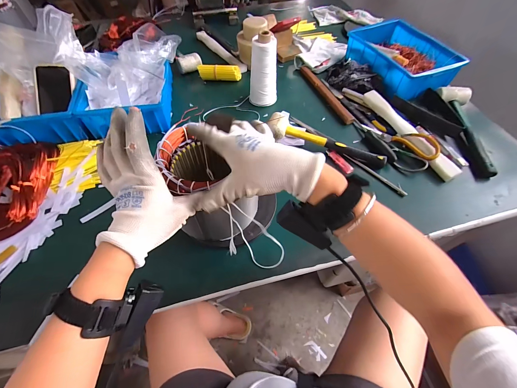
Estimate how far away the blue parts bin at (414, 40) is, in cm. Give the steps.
Endpoints: (352, 29), (446, 85)
Actual size ≈ 33.3 cm
Size in the image = √((446 − 352)² + (85 − 29)²) = 109 px
Focal length ≈ 240 px
Distance = focal length × actual size / size in the image = 240 × 33.3 / 109 = 73.3 cm
